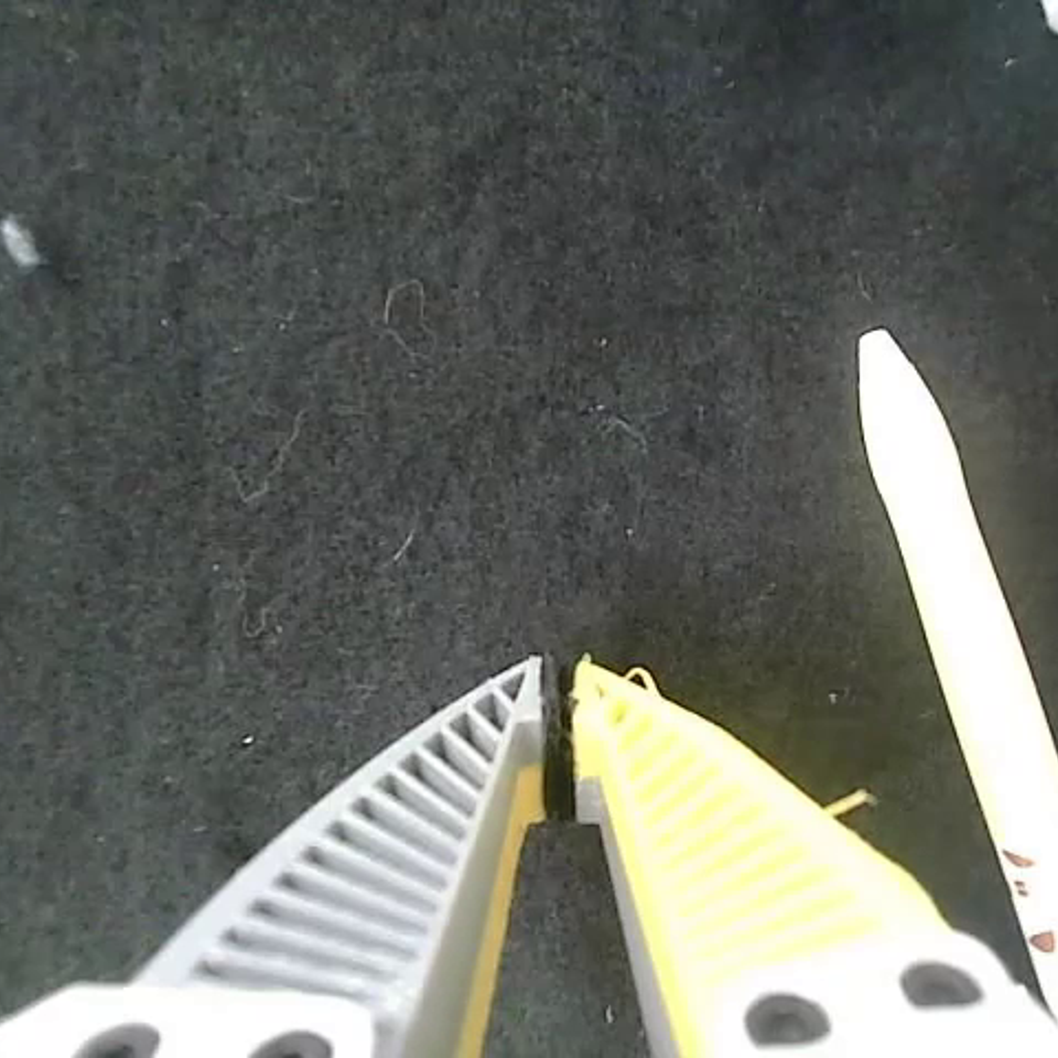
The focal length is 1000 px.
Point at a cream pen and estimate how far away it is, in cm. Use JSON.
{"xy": [975, 640], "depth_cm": 15.4}
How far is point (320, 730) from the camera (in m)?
0.172
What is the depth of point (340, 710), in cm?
17.2
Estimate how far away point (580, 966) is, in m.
0.168
